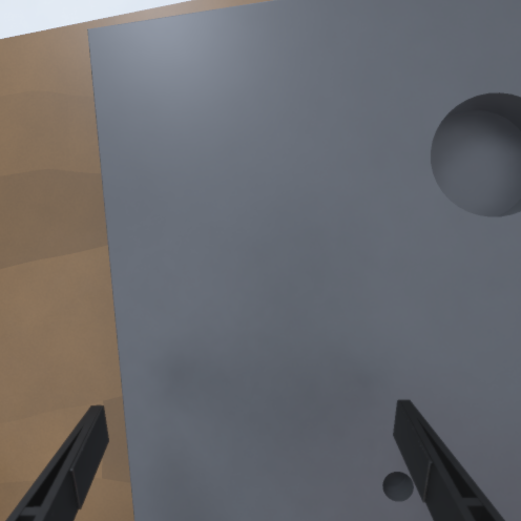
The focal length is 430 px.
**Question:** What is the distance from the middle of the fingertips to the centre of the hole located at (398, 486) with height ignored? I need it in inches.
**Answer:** 1.9 in

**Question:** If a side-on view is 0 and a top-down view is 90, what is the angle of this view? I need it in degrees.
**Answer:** 86°

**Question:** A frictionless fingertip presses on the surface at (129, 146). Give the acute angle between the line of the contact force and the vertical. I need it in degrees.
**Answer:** 0°

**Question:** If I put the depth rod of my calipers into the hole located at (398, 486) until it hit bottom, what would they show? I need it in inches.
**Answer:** 0.3 in

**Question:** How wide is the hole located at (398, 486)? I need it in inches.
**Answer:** 0.3 in

